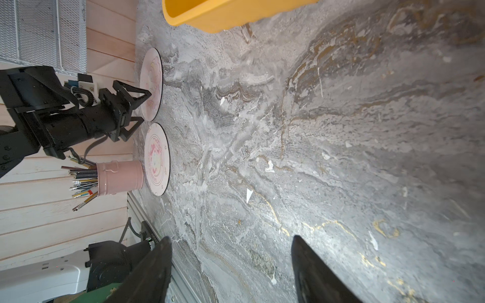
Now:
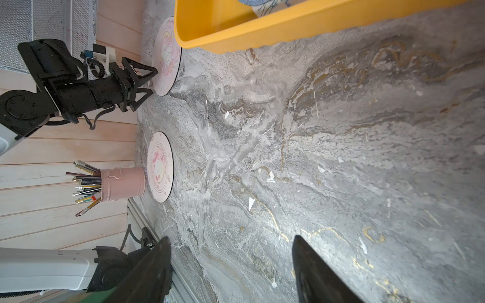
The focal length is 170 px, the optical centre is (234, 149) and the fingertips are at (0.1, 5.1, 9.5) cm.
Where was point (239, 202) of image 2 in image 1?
[236, 194]
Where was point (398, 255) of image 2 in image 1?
[416, 252]
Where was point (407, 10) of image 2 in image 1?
out of view
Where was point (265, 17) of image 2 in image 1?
out of view
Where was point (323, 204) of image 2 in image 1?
[328, 194]
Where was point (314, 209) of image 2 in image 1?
[318, 200]
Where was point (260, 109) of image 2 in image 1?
[258, 92]
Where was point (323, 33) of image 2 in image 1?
out of view
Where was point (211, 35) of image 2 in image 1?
[200, 6]
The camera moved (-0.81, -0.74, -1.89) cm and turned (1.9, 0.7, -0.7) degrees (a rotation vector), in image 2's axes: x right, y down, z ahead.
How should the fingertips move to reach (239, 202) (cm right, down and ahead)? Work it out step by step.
In image 1: (236, 194)
Lens distortion: small
Without the rotation = (236, 194) rotated by (-1.9, -0.7, 0.7) degrees = (233, 200)
Shift in x = 233 - 239 = -6 px, too small to triangulate
Depth ≈ 25.9 cm
Right of the camera ≈ 0.7 cm
Down from the camera ≈ 7.5 cm
From the fingertips = (right, down, depth) - fingertips = (0.7, 7.5, 25.9) - (0.1, 5.1, 9.5) = (0.6, 2.4, 16.4) cm
Would the fingertips close on that exact spot? no
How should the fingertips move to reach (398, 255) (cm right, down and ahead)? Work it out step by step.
In image 1: (416, 252)
Lens distortion: small
Without the rotation = (416, 252) rotated by (-1.9, -0.7, 0.7) degrees = (414, 261)
Shift in x = 414 - 398 = 16 px
Pixels from centre = 414 - 234 = 180 px
Depth = (focal length × move right - pixels from centre × move ahead) / shift = (170 × (-0.81) - 180 × (-1.89)) / 16 = (-137.7 - (-340.2)) / 16 = 202.5 / 16 = 12.7 cm
Right of the camera ≈ 12.4 cm
Down from the camera ≈ 7.5 cm
From the fingertips = (right, down, depth) - fingertips = (12.4, 7.5, 12.7) - (0.1, 5.1, 9.5) = (12.3, 2.4, 3.2) cm
Would the fingertips close on that exact spot? no
